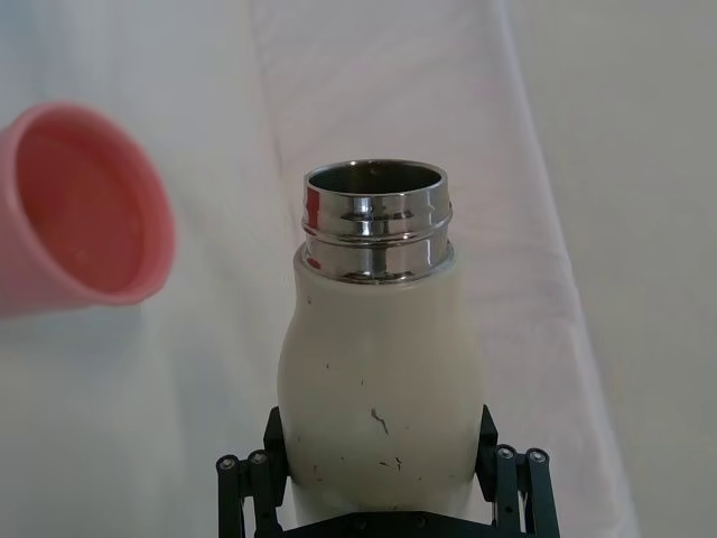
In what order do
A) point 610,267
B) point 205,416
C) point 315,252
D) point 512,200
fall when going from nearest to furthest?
point 315,252, point 205,416, point 512,200, point 610,267

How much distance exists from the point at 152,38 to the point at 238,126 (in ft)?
0.392

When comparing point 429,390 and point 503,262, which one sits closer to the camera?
point 429,390

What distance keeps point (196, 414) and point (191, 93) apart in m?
0.267

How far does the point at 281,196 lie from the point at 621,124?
16.29 inches

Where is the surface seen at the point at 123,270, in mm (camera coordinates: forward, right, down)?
(167, -91, -2)

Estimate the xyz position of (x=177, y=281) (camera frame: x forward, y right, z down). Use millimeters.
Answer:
(300, -126, 4)

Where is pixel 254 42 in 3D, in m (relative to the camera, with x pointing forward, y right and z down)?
(0.546, -0.134, -0.292)

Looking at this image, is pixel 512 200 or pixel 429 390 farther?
pixel 512 200

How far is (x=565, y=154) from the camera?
0.539m

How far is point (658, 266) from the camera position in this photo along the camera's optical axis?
51.0 centimetres

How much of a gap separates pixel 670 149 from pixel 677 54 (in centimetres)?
11.1

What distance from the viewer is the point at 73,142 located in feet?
0.500

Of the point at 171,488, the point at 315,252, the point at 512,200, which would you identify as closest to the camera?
the point at 315,252

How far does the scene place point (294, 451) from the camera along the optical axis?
143mm

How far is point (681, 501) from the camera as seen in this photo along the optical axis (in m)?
0.500

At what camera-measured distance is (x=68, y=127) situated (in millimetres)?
145

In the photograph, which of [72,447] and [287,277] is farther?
[287,277]

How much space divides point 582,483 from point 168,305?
0.422m

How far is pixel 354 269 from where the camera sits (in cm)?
11.7

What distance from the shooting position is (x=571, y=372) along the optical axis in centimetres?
44.3

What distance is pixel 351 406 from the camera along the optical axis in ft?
0.414

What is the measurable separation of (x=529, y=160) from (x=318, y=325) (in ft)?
1.327
